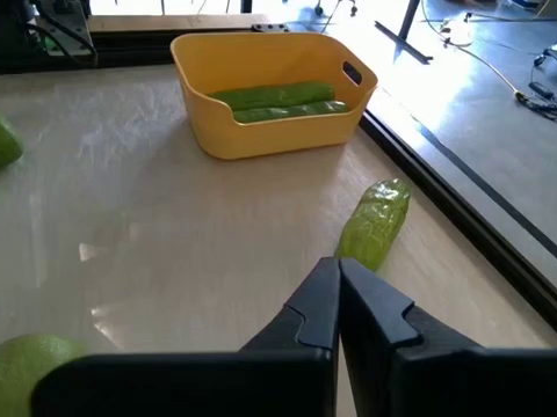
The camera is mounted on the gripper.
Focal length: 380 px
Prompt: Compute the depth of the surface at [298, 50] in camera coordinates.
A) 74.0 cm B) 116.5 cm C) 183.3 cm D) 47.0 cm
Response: D)

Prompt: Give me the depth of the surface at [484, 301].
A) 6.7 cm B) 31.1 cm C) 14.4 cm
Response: B)

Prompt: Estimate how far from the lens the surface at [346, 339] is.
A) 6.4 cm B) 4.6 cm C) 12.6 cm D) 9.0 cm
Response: D)

